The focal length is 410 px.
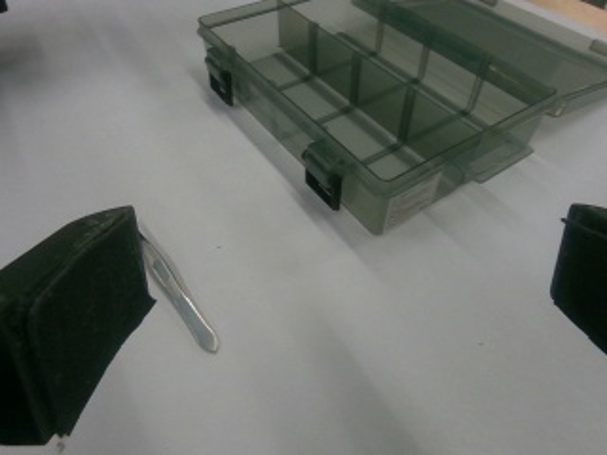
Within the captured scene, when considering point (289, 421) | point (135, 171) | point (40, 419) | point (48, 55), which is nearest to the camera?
point (40, 419)

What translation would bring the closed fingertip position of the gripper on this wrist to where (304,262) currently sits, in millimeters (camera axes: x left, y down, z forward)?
(12, 9, 89)

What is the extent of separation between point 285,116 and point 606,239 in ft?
0.60

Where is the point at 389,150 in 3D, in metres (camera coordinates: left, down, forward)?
(-0.053, -0.047, 0.251)

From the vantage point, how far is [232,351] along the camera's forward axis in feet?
0.57

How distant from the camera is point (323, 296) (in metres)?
0.19

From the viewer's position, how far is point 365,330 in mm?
178

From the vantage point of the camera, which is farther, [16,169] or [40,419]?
[16,169]

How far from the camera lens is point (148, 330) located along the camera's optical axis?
18.1 centimetres

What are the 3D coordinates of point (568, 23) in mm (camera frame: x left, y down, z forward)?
(-240, -185, 363)

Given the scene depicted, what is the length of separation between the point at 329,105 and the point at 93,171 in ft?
0.51

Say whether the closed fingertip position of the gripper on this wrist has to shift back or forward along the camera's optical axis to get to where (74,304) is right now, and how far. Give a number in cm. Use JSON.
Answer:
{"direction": "back", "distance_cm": 4.6}

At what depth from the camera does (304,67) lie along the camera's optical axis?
0.32 meters

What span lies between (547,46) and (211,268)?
1.066 ft

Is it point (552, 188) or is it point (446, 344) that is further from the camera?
point (552, 188)

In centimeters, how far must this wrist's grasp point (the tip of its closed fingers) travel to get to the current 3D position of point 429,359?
8.3

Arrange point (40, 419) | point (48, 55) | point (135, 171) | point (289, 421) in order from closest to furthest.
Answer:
point (40, 419)
point (289, 421)
point (135, 171)
point (48, 55)

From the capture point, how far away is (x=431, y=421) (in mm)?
153

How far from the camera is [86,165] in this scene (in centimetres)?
25.4

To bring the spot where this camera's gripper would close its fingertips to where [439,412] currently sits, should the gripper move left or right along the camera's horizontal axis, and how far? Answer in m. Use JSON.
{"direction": "right", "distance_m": 0.039}

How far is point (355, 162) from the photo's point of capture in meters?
0.19

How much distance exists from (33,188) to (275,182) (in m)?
0.14

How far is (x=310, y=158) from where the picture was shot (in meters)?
0.21

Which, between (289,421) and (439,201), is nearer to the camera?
(289,421)

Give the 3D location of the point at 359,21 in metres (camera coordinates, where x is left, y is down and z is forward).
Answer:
(-0.046, -0.168, 0.335)

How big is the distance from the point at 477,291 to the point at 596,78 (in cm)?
22.3

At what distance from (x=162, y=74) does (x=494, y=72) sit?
238mm
